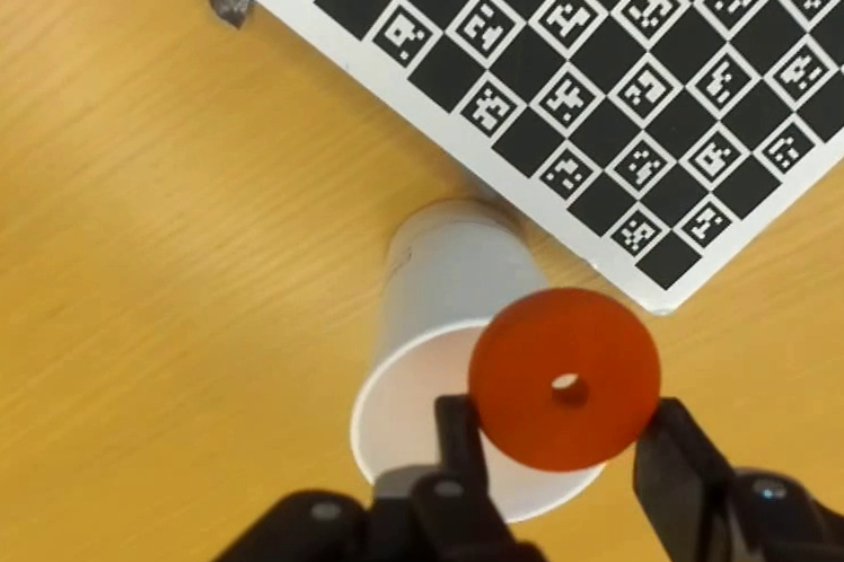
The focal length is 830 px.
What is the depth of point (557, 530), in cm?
46.2
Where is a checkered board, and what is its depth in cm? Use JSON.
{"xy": [650, 91], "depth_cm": 29.6}
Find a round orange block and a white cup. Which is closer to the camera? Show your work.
Round orange block: at (565, 379), depth ≈ 15.9 cm
White cup: at (465, 272), depth ≈ 27.4 cm
Compare the depths: 15.9 < 27.4
Answer: round orange block
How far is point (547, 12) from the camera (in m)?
0.278
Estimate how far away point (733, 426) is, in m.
0.419
